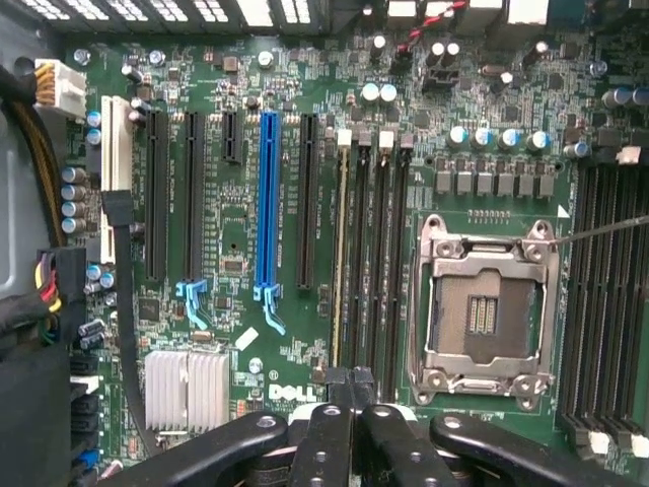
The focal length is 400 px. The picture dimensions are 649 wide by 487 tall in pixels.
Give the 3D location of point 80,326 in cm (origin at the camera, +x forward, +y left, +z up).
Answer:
(22.3, 13.7, -4.4)

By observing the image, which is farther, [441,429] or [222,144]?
[222,144]

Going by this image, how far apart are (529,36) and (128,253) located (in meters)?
0.23

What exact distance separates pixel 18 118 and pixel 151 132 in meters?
0.06

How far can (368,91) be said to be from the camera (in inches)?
7.94

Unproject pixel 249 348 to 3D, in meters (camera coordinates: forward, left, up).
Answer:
(0.222, 0.041, -0.056)

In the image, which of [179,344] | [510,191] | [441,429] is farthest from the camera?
[179,344]

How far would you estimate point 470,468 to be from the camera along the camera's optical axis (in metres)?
0.09

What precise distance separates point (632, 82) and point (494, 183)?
0.284 feet

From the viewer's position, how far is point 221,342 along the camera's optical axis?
0.22 meters

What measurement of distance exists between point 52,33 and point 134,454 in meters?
0.24

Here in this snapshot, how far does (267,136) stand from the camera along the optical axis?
206mm

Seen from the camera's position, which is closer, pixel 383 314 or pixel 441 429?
pixel 441 429

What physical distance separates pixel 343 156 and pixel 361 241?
45 mm

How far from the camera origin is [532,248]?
20.4cm

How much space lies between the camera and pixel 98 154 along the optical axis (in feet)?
0.70

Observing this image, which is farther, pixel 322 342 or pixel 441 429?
pixel 322 342

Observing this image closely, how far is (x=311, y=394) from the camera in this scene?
222mm

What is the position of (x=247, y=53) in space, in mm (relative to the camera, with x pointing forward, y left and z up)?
(211, 40, 104)

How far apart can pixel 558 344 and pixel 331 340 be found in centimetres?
12.2

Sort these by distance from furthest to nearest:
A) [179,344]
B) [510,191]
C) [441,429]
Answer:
[179,344] > [510,191] > [441,429]

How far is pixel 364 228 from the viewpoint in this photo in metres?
0.21

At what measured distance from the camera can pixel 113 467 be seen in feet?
0.75
